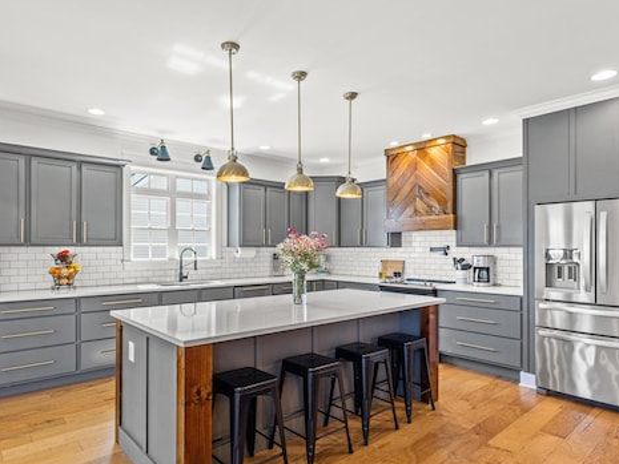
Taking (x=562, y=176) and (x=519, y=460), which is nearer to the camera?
(x=519, y=460)

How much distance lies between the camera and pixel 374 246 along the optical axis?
6195 millimetres

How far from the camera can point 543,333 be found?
13.2ft

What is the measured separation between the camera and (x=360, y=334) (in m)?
3.44

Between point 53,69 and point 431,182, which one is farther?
point 431,182

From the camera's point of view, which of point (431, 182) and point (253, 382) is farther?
point (431, 182)

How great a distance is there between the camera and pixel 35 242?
3922mm

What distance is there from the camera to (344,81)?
11.5 ft

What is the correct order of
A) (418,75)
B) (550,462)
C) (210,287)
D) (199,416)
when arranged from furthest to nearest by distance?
(210,287) → (418,75) → (550,462) → (199,416)

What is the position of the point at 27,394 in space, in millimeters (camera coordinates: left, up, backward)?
(2612, -1503, -3571)

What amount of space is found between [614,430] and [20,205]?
5.41m

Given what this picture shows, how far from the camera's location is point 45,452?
254cm

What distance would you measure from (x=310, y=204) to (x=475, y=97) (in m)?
3.14

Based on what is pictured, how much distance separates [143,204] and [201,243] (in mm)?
984

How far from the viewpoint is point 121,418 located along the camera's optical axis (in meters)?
2.66

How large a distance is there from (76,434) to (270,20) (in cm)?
311

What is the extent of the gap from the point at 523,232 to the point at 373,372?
7.34ft

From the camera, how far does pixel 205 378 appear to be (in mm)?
2079

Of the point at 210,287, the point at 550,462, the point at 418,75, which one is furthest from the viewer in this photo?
the point at 210,287

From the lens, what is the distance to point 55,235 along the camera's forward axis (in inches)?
160

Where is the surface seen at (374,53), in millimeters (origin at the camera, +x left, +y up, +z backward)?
(-447, 1250, -3027)

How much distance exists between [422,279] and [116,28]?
4.48m

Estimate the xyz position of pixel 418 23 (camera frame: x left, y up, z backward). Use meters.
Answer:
(-0.65, 1.27, -2.64)
